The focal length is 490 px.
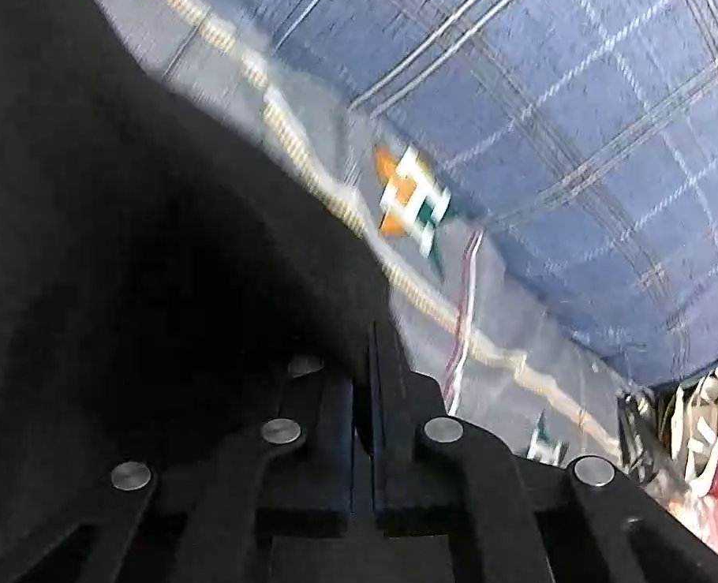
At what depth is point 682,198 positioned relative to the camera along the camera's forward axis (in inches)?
14.46

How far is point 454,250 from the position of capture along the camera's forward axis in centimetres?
37.9

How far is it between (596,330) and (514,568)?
1.799 ft

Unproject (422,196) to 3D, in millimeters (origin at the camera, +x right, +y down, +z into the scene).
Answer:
(49, -72, 364)

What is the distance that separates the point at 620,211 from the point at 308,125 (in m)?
0.282

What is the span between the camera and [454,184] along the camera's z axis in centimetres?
39.0

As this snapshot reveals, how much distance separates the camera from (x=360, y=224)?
0.303m

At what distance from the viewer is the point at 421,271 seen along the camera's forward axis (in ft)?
1.113

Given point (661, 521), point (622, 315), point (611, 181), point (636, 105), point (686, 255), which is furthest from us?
point (622, 315)

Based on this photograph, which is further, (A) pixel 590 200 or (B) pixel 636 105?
(A) pixel 590 200

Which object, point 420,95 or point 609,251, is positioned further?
point 609,251

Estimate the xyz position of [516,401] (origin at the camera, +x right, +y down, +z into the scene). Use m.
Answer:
(0.128, 0.094, 0.381)

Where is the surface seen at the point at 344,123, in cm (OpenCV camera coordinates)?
(-1.0, -11.5, 32.1)

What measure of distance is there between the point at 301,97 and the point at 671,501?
66.7 cm

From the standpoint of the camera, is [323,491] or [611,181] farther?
[611,181]

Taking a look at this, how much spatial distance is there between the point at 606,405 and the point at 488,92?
423 mm

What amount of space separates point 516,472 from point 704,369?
708 millimetres

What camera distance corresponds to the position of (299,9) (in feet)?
0.916

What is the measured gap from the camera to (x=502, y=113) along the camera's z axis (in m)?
0.325

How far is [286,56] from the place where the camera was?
306mm

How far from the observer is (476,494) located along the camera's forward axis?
0.068 m

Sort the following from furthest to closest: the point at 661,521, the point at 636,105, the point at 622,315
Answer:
the point at 622,315 > the point at 636,105 > the point at 661,521

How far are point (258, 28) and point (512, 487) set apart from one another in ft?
1.020
